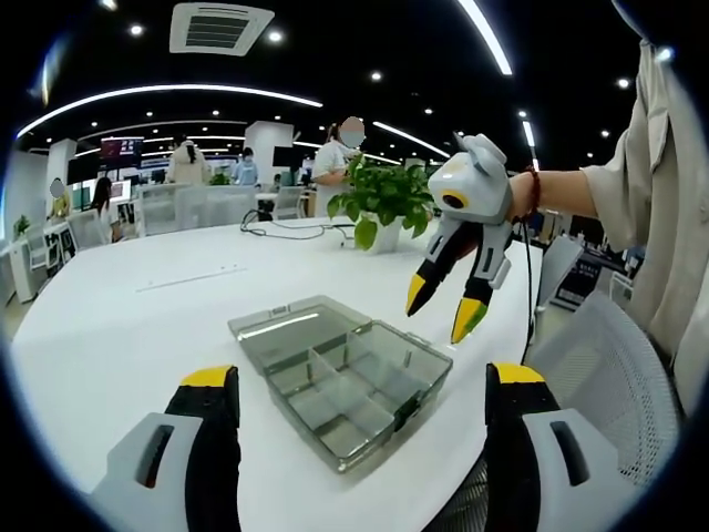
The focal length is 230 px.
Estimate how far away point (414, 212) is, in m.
0.69
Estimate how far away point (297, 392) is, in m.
0.22
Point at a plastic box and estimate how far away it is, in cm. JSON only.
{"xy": [340, 396], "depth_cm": 20.3}
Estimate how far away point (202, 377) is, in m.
0.08
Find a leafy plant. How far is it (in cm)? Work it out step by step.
Position in the image: (390, 193)
Endpoints: (335, 197), (427, 214)
Size in the image = sqrt((427 - 335)^2 + (214 - 197)^2) = 94 px
Physical size ≈ 29.5 cm
Depth = focal length * physical size / size in the image = 230 * 29.5 / 94 = 72.2 cm
